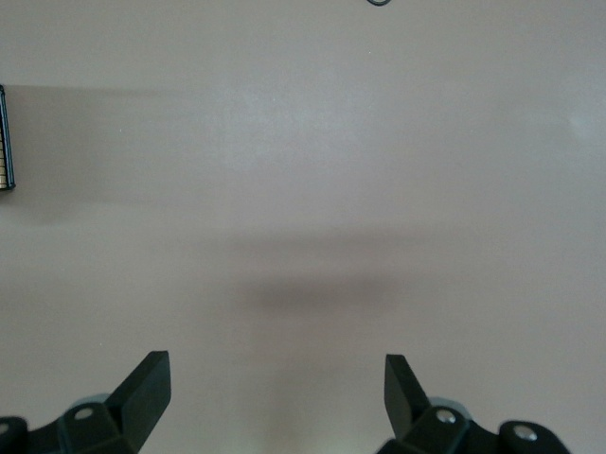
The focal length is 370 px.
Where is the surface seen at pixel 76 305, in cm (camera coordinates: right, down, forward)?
(-38.3, 13.0, 60.7)

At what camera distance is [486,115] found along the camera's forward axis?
573 millimetres

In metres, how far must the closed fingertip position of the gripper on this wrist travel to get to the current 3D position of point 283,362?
0.50

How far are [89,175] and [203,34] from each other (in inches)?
11.10

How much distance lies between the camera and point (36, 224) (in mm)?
585

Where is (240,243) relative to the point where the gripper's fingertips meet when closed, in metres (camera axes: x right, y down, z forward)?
(-0.094, -0.035, 0.432)

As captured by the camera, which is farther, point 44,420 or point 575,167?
point 44,420

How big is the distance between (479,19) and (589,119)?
23.8cm

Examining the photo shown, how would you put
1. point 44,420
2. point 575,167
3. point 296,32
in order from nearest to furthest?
point 296,32, point 575,167, point 44,420

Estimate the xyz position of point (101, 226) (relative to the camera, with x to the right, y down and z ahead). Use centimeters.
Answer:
(-32.9, -0.3, 58.8)

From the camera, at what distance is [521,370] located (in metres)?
0.64

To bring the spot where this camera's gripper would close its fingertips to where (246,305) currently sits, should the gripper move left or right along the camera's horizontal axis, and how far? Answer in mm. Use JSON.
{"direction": "left", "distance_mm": 87}

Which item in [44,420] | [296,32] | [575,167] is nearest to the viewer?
[296,32]

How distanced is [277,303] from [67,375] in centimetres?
38.6

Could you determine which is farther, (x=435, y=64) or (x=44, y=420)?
(x=44, y=420)

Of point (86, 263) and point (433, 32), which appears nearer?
point (433, 32)

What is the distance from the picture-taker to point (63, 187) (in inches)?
22.75

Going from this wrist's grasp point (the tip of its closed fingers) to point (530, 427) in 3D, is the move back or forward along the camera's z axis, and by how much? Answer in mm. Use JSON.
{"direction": "back", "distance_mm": 68}

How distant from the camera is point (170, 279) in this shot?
603mm

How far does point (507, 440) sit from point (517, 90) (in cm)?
61.3

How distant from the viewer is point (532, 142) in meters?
0.58

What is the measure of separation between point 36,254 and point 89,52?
33.2 cm

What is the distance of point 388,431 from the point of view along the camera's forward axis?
2.143 ft

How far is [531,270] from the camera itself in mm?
613

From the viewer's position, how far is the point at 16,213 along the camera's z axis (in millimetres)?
582

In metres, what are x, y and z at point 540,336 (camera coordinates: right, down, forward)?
(0.408, 0.188, 0.631)

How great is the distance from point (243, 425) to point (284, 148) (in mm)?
485
